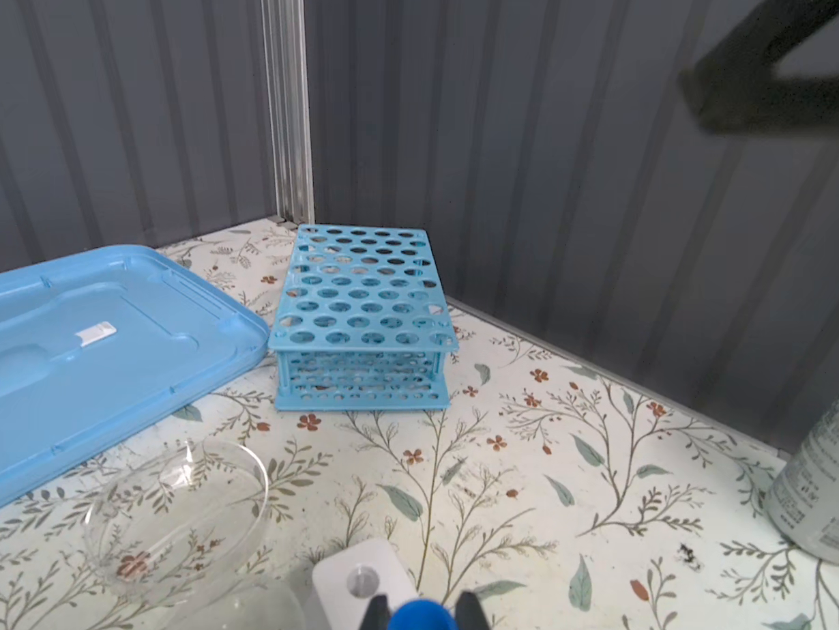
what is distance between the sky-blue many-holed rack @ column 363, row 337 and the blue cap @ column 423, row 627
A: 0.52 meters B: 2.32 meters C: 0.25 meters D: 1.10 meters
C
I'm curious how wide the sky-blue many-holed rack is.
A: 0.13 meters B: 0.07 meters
A
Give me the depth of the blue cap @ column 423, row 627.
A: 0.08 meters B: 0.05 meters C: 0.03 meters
A
